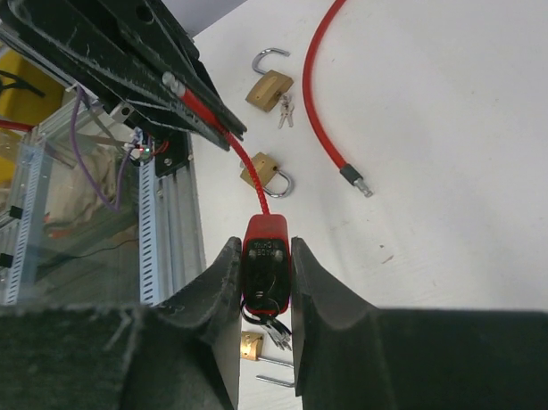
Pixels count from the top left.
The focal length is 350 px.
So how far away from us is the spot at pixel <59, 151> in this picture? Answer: Roughly 95.7 cm
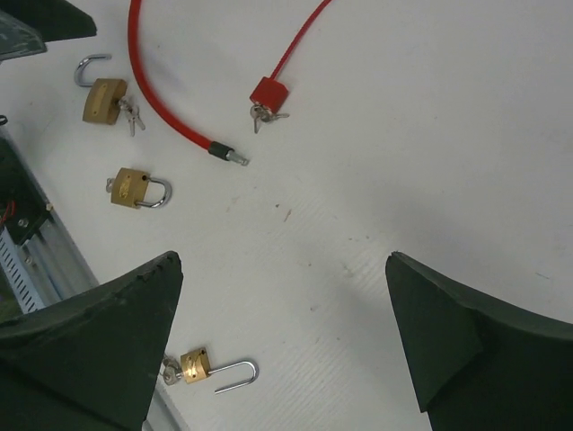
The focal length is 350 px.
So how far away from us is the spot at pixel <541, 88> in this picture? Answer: Roughly 30.7 cm
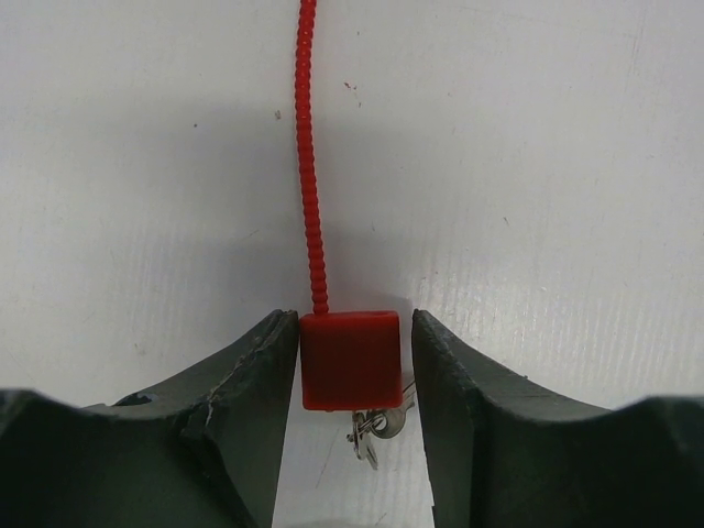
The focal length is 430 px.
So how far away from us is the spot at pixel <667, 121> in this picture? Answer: Roughly 16.1 cm
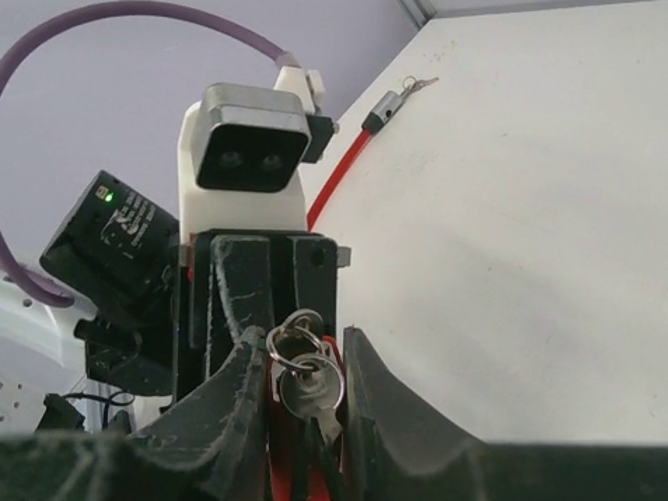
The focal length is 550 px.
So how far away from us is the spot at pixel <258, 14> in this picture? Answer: Roughly 82.0 cm
